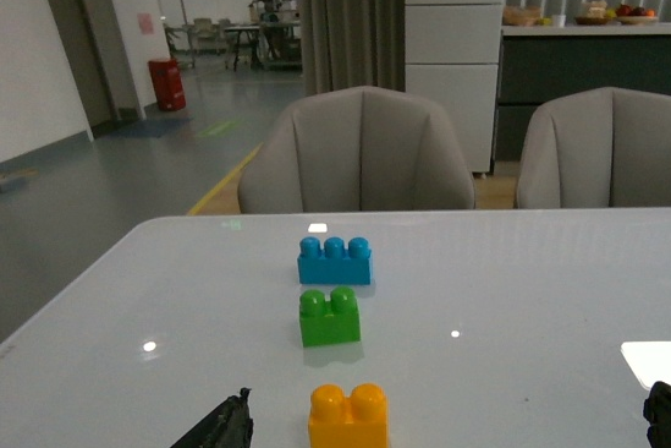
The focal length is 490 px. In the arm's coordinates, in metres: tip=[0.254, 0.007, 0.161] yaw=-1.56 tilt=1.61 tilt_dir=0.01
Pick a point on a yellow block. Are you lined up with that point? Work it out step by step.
Yellow block: pixel (348, 422)
Going straight down, the gripper lands: below the picture
Offset right in the picture ≈ -0.035 m
Offset up in the picture ≈ 0.207 m
Picture right, in the arm's axes = (cos(yaw), sin(yaw)) = (cos(-1.56), sin(-1.56)) = (0.011, -1.000)
Picture up, in the arm's axes = (-sin(yaw), cos(yaw)) = (1.000, 0.011)
Move = offset right × picture right + offset up × picture up = -0.035 × (0.011, -1.000) + 0.207 × (1.000, 0.011) = (0.207, 0.037) m
New position = tip + move = (0.254, 0.007) + (0.207, 0.037) = (0.461, 0.044) m
Distance to move = √(0.207² + 0.037²) = 0.210 m
Lined up (within 0.02 m)? 0.210 ≥ 0.02, so no
